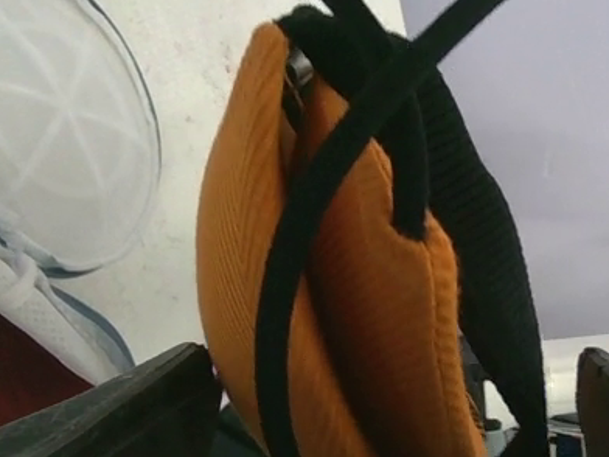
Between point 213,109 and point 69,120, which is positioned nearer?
point 69,120

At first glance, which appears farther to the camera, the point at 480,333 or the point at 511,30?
the point at 511,30

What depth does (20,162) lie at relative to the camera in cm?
33.6

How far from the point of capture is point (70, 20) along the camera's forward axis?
1.327ft

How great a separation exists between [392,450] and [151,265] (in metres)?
0.36

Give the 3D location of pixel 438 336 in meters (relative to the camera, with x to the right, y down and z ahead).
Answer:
(0.021, 0.016, 0.100)

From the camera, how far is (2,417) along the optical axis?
1.033ft

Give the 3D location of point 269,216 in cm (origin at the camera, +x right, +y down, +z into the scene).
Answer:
(-0.5, -0.2, 11.4)

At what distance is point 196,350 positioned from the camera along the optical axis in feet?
0.47

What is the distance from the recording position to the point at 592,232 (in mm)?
729

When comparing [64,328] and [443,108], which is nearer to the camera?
[443,108]

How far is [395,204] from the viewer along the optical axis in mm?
110

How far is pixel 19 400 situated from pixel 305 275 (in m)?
0.25

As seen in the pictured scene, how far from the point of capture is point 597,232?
726 mm

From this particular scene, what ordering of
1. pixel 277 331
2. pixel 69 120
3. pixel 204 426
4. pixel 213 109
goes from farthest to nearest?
1. pixel 213 109
2. pixel 69 120
3. pixel 204 426
4. pixel 277 331

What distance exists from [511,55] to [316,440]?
655mm

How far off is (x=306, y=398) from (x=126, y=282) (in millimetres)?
347

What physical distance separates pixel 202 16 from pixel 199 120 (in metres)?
0.07

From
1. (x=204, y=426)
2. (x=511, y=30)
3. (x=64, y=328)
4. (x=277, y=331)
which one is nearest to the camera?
(x=277, y=331)

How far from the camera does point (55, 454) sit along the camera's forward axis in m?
0.09

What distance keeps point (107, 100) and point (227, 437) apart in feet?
0.82

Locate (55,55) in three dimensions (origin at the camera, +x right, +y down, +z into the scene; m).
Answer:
(-0.123, -0.087, 0.372)

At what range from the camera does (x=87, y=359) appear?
1.076 feet
